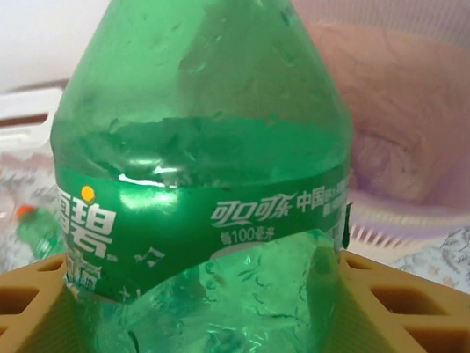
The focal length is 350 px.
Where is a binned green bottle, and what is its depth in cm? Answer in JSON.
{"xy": [202, 135], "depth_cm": 6.0}
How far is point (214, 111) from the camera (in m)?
0.06
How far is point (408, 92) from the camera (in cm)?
40.5
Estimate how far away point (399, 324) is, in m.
0.06
